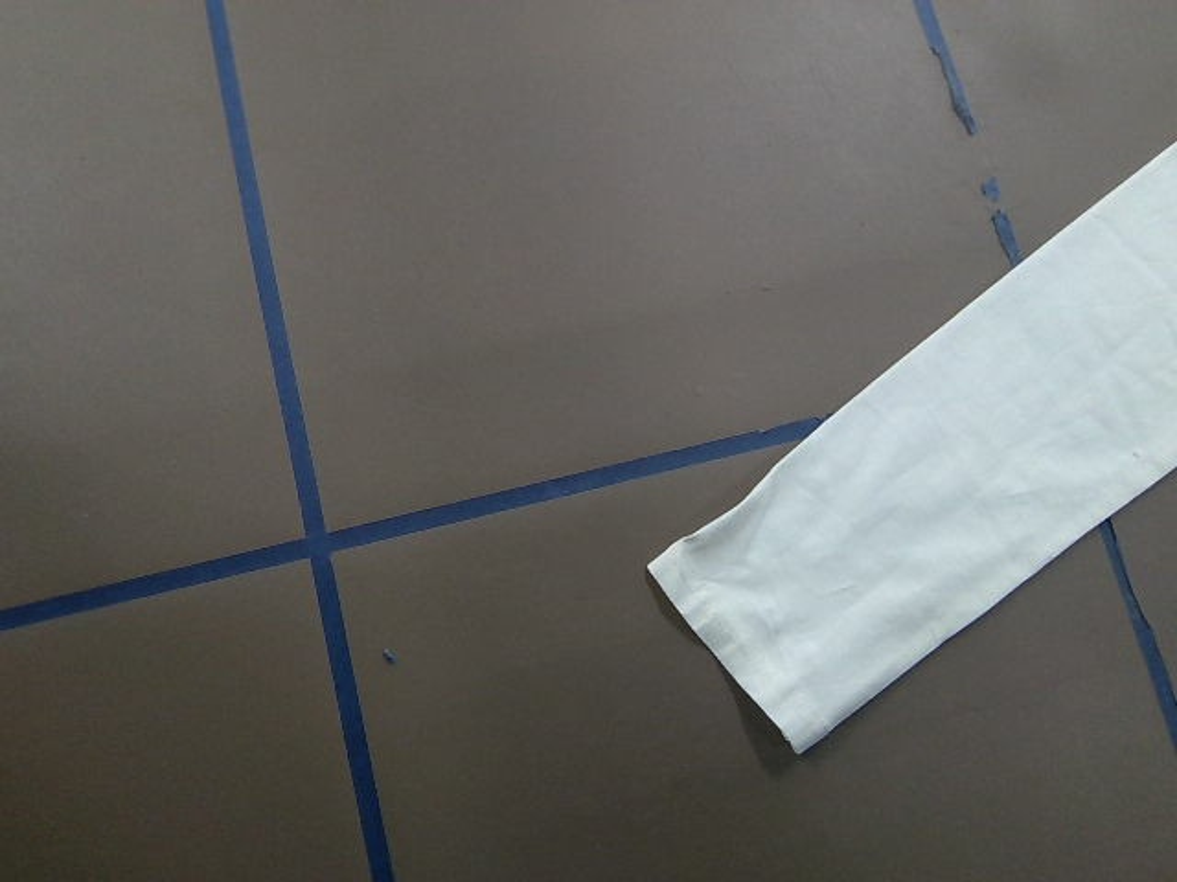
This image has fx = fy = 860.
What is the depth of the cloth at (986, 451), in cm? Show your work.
True size ≈ 12.8 cm
Endpoints: (909, 354), (1063, 549)
Size in pixels = √((1063 - 909)² + (549 - 354)²) = 248 px
Distance from the camera = focal length × true size / size in pixels = 860 × 12.8 / 248 = 44.4 cm
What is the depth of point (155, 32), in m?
0.467
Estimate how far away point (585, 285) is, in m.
0.456
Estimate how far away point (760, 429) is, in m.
0.448
